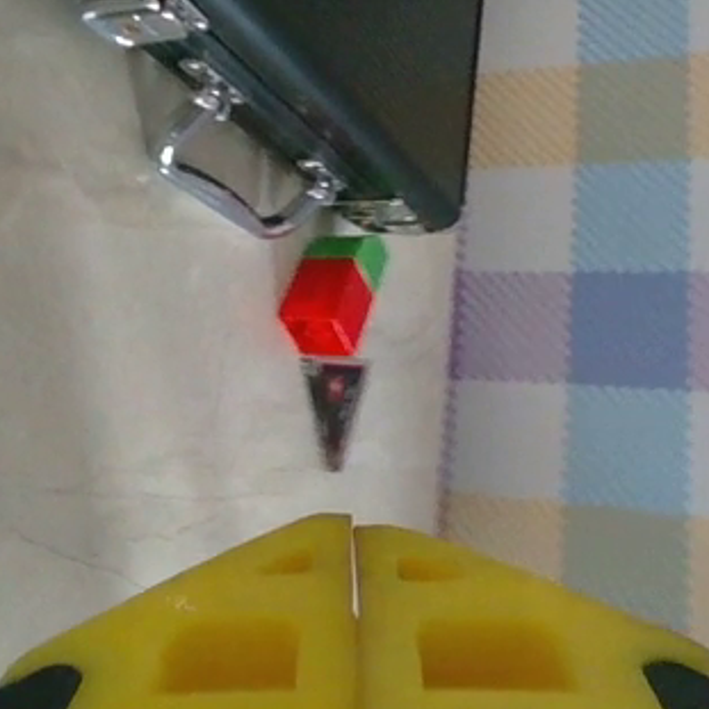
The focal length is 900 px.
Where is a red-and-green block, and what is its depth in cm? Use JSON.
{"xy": [324, 308], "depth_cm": 43.6}
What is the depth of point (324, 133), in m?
0.39
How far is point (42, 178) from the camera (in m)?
0.30
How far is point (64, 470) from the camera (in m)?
0.31
